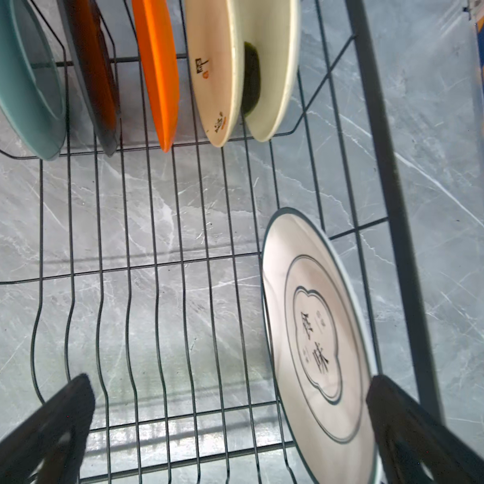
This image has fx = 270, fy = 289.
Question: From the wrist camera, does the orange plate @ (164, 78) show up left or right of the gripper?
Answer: Left.

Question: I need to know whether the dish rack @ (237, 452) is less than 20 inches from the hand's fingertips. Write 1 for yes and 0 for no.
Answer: 1

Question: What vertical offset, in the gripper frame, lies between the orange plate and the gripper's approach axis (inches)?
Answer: Up 3.7 inches.

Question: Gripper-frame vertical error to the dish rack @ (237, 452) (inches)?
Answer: Down 8.4 inches.

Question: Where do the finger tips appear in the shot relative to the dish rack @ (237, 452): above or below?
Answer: Above.

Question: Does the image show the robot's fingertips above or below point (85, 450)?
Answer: Above.

